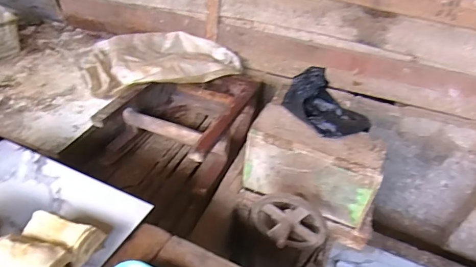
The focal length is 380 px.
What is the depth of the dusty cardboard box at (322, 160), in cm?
107.6
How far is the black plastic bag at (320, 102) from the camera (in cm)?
103.7
